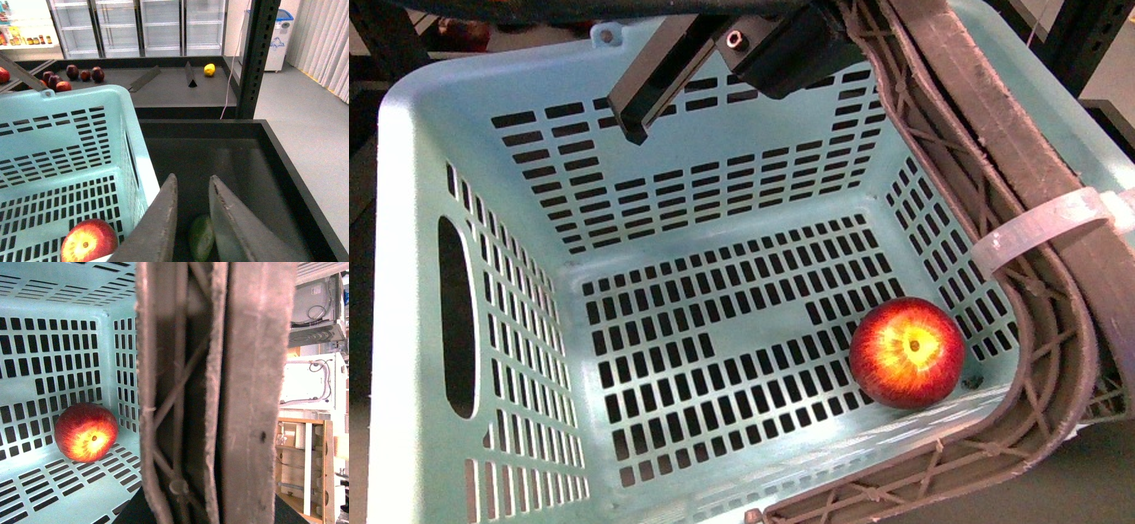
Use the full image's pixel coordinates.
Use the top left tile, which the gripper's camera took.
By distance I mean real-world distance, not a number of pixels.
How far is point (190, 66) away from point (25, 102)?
1157mm

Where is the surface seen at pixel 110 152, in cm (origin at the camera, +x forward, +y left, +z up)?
(45.4, 13.4, -4.0)

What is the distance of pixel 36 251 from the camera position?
14.22 inches

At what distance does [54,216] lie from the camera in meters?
0.41

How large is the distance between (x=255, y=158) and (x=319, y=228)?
1.020 ft

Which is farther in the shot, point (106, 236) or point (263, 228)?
point (106, 236)

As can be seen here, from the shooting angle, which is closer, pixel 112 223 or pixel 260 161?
pixel 112 223

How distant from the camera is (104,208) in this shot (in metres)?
0.42

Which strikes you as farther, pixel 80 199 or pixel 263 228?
pixel 80 199

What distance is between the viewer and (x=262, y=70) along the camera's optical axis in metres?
0.72

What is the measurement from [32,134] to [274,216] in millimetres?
565

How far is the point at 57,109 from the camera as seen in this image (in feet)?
1.21

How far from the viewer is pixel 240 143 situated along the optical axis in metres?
0.80

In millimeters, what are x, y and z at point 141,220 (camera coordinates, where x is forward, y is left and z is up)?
(69, 11, -28)

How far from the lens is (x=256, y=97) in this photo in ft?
2.59

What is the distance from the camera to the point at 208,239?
45.8 centimetres

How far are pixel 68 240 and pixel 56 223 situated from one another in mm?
110

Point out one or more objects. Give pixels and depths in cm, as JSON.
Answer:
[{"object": "black post", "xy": [262, 55], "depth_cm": 69.5}, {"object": "dark green oval fruit", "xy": [202, 237], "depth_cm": 45.7}, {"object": "yellow fruit", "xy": [210, 68], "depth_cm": 131.1}, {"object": "dark bin", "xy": [273, 164], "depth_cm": 67.2}]
